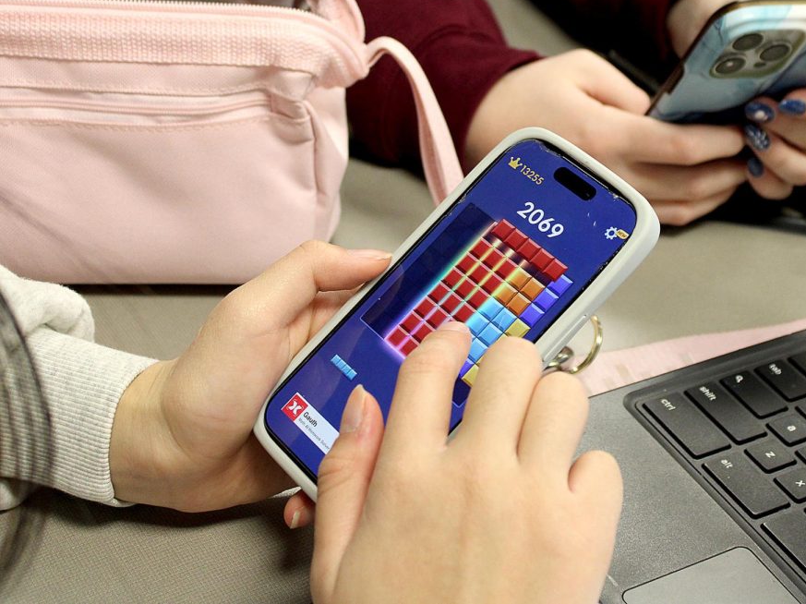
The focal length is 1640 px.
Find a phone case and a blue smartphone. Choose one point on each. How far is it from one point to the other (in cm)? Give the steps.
Phone case: at (556, 328), depth ≈ 54.8 cm
Blue smartphone: at (470, 278), depth ≈ 56.9 cm
Gap in the image plane ≈ 3.4 cm
Depth gap = 56.9 - 54.8 = 2.1 cm
Distance = √(gap in the image plane² + depth gap²) = √(3.4² + 2.1²) = 4.0 cm
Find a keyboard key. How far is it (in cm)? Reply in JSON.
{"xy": [746, 486], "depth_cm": 56.0}
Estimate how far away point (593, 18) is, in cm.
84.8
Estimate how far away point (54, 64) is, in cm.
58.2
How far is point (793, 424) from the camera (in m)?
0.58
